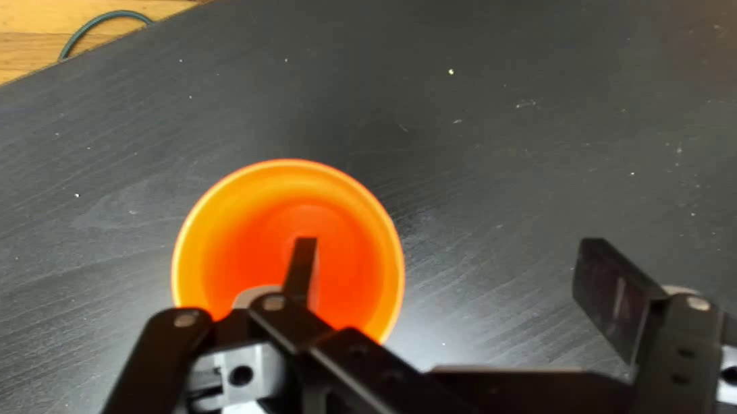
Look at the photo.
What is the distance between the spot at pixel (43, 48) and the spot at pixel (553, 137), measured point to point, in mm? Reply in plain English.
A string stretched from the spot at pixel (43, 48) to the spot at pixel (553, 137) would measure 722 millimeters.
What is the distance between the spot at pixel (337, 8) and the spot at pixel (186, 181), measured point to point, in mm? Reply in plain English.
A string stretched from the spot at pixel (337, 8) to the spot at pixel (186, 181) would measure 124 millimeters.
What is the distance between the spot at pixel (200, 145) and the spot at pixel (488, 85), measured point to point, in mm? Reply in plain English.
A string stretched from the spot at pixel (200, 145) to the spot at pixel (488, 85) would measure 160 millimeters.
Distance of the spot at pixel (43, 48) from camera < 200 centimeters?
yes
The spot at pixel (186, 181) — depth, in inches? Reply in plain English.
The spot at pixel (186, 181) sits 10.3 inches from the camera.
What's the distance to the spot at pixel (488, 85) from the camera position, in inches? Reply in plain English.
Measured from the camera, the spot at pixel (488, 85) is 10.8 inches away.
